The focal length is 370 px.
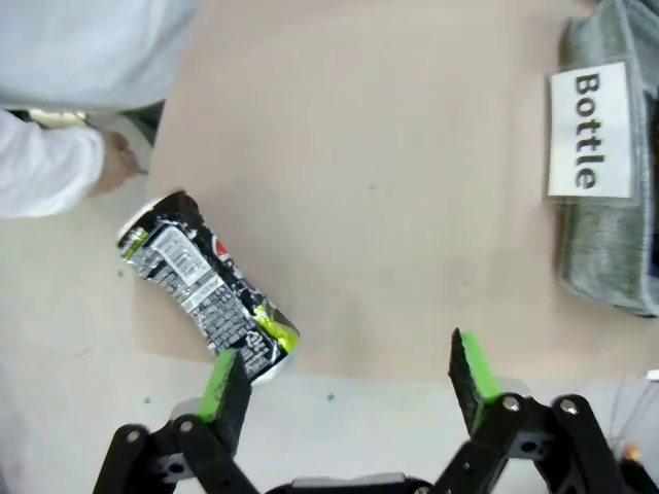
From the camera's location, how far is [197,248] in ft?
0.60

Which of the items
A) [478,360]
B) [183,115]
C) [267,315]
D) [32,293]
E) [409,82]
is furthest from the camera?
[32,293]

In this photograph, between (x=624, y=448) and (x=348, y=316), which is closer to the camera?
(x=348, y=316)

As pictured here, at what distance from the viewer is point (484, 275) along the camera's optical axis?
258 mm

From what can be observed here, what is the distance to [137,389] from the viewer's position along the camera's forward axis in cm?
104.6

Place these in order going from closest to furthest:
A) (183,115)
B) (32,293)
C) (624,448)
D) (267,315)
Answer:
(267,315) < (183,115) < (624,448) < (32,293)

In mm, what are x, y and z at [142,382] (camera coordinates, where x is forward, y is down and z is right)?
(1048, 417, -602)

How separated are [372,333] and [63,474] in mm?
1560

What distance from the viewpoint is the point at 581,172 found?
23.0cm

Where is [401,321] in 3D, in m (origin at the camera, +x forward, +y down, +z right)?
(0.249, 0.047, 0.048)

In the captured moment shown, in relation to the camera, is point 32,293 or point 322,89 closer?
point 322,89

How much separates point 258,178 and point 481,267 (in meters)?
0.17

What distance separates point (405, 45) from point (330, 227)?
14.6cm

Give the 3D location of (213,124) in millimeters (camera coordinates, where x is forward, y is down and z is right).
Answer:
(223, -83, -75)

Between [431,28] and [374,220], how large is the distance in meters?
0.16

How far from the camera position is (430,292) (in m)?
0.25

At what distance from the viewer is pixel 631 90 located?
0.618 ft

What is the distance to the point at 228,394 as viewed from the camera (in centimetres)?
11.2

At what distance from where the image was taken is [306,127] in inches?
9.17

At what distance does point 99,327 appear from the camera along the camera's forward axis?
3.334ft

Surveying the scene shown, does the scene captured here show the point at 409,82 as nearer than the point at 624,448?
Yes

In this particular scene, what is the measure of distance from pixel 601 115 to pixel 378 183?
7.18 inches

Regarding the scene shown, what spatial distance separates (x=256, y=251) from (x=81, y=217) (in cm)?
106.6
